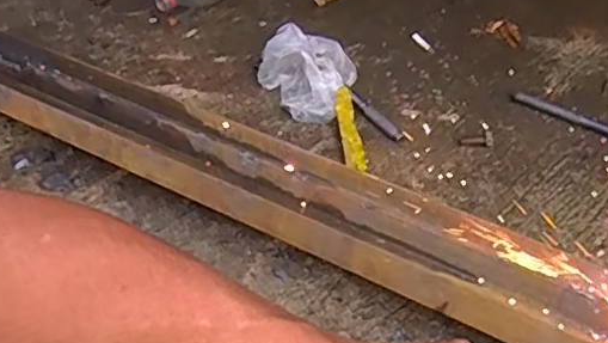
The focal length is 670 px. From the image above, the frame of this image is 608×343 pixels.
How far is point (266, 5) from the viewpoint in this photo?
3.613ft

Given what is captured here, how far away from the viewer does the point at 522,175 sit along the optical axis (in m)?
0.828

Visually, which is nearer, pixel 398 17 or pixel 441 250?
pixel 441 250

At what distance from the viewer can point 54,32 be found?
1.050 meters

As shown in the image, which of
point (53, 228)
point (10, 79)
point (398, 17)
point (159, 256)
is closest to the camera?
point (53, 228)

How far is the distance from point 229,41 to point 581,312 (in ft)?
2.101

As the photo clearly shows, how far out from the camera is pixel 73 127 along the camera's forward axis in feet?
2.553

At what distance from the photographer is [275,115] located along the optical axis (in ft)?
3.007

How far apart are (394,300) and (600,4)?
68.0 centimetres

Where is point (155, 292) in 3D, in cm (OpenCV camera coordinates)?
(-6.8, 5.6, 30.9)

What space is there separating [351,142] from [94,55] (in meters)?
0.433

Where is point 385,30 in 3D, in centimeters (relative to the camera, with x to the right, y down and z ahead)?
(12.5, -21.7, 103.1)

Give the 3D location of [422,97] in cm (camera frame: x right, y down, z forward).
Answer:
(16.3, -10.2, 92.7)

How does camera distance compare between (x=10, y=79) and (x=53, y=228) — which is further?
(x=10, y=79)

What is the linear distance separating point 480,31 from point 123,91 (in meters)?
0.540

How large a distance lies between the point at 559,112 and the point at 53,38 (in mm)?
756

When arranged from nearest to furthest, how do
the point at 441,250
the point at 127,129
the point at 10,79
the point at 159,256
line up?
1. the point at 159,256
2. the point at 441,250
3. the point at 127,129
4. the point at 10,79

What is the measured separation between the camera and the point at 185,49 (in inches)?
40.18

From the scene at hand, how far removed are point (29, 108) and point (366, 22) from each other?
523mm

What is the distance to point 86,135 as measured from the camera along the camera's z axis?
0.771 m

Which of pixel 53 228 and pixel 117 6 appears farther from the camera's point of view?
pixel 117 6

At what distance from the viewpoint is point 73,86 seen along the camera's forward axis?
864 mm

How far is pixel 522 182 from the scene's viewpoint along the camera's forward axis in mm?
819
